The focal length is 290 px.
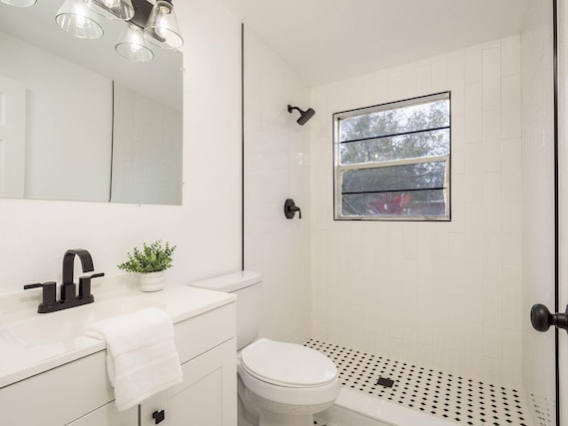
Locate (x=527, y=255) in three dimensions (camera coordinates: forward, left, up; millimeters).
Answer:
(1754, -1477, -261)

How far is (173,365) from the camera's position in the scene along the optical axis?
0.82 metres

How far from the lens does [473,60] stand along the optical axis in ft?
6.76

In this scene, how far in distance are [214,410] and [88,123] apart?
1169 mm

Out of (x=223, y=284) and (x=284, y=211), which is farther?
(x=284, y=211)

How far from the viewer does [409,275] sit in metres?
2.28

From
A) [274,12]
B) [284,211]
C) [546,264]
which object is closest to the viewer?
[546,264]

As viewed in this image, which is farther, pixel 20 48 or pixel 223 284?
pixel 223 284

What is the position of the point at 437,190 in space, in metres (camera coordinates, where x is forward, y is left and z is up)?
(2.24, -1.18, 0.18)

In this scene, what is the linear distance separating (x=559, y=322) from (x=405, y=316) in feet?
6.10

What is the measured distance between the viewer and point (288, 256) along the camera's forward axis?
2361 mm

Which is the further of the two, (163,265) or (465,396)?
(465,396)

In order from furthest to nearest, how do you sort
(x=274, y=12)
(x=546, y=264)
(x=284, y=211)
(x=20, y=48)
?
1. (x=284, y=211)
2. (x=274, y=12)
3. (x=546, y=264)
4. (x=20, y=48)

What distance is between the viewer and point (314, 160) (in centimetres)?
270

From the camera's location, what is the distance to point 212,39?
169 cm

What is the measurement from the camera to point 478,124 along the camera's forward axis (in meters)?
2.05

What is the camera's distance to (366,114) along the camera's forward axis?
2548mm

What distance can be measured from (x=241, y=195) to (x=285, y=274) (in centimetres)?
80

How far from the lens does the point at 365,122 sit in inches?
101

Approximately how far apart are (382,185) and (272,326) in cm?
145

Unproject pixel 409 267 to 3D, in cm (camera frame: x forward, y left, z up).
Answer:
(228, -98, -43)

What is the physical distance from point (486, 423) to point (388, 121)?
6.98 feet

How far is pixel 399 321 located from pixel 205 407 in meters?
1.77
